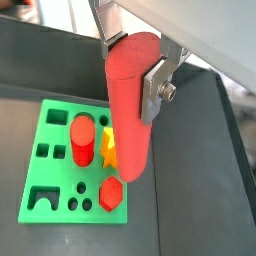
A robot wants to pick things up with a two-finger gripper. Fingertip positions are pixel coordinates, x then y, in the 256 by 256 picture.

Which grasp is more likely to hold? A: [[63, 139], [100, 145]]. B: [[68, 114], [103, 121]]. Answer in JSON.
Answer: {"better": "A", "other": "slips"}

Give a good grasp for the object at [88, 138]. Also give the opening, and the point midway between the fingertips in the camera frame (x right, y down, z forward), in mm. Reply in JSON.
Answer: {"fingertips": [[65, 140], [99, 138]], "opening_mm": 70, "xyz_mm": [-90, 18, 331]}

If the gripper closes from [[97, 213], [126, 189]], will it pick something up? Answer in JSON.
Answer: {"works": true}

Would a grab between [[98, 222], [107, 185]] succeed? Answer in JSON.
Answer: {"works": false, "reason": "finger_hits_object"}

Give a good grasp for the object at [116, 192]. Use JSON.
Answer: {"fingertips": [[98, 182], [122, 208]]}

